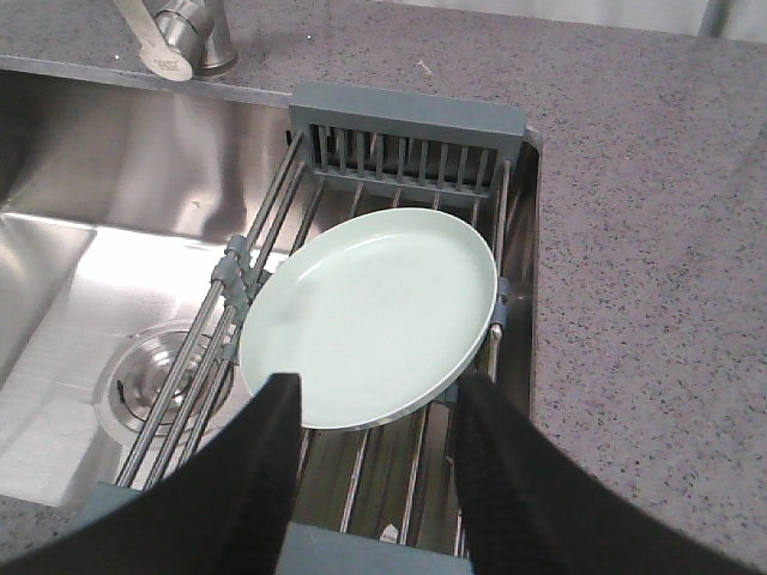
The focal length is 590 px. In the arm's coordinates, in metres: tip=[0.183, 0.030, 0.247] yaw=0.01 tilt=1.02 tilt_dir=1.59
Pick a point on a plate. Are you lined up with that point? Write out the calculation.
Plate: at (373, 316)
Spot straight below the gripper: (378, 567)
Offset right in the image ≈ -0.004 m
Offset up in the image ≈ 0.155 m
Image right, in the arm's axes = (cos(yaw), sin(yaw)) = (cos(0.01), sin(0.01)) = (1.000, 0.010)
Image up, in the arm's axes = (-sin(yaw), cos(yaw)) = (-0.010, 1.000)
Move = offset right × image right + offset up × image up = -0.004 × (1.000, 0.010) + 0.155 × (-0.010, 1.000) = (-0.006, 0.155) m
New position = tip + move = (0.183, 0.030) + (-0.006, 0.155) = (0.177, 0.185) m
Length of the move = √((-0.006)² + 0.155²) = 0.155 m
Lined up (within 0.02 m)? 0.155 ≥ 0.02, so no
